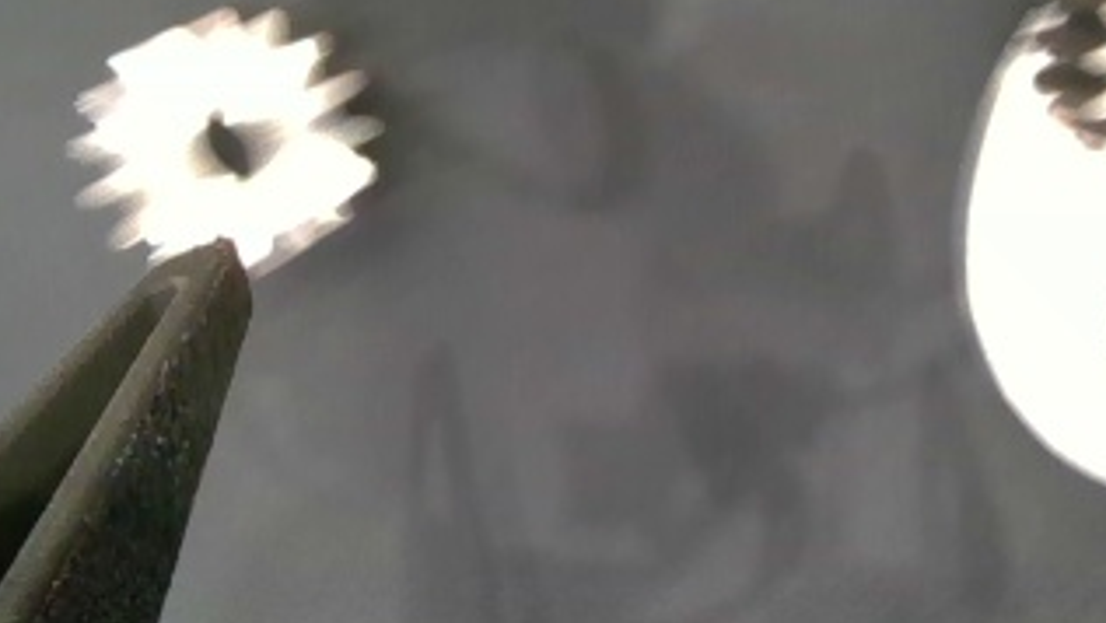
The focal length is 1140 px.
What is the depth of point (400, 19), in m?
0.21
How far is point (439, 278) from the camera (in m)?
0.23
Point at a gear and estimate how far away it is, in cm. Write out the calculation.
Location: (225, 134)
Edge pixels: (165, 31), (279, 260)
Size in the image = √((279 − 165)² + (260 − 31)²) = 256 px
Real size ≈ 4.2 cm
Distance from the camera = focal length × real size ÷ size in the image = 1140 × 4.2 ÷ 256 = 18.7 cm
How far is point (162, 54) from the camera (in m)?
0.19
